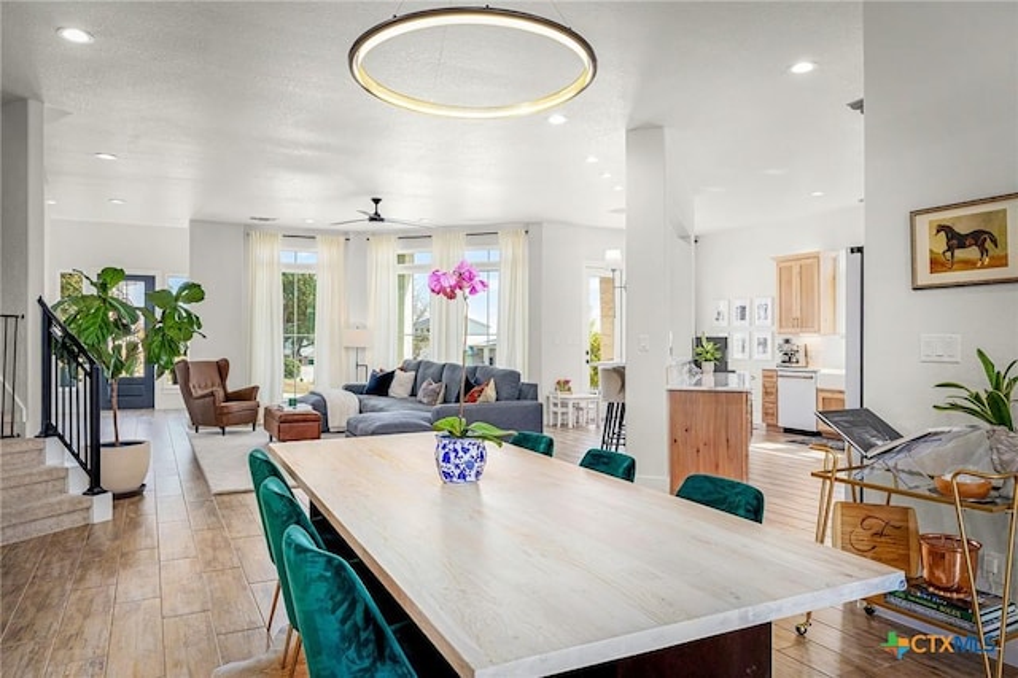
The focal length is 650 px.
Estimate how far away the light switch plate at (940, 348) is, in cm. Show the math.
Edge pixels: (919, 348), (961, 348)
Real size ≈ 18.2 cm
Size in the image = 961 - 919 = 42 px
Distance from the camera = focal length · real size / size in the image = 650 · 18.2 / 42 = 281.7 cm
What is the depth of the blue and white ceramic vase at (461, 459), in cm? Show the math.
Edge pixels: (434, 458), (487, 458)
Real size ≈ 17.4 cm
Size in the image = 487 - 434 = 53 px
Distance from the camera = focal length · real size / size in the image = 650 · 17.4 / 53 = 213.4 cm
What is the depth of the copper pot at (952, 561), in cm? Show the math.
Edge pixels: (953, 535), (954, 596)
Real size ≈ 24.1 cm
Size in the image = √((954 - 953)² + (596 - 535)²) = 61 px
Distance from the camera = focal length · real size / size in the image = 650 · 24.1 / 61 = 256.8 cm
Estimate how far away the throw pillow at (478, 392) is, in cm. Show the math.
Edge pixels: (465, 395), (496, 395)
Real size ≈ 36.0 cm
Size in the image = 496 - 465 = 31 px
Distance from the camera = focal length · real size / size in the image = 650 · 36.0 / 31 = 754.8 cm
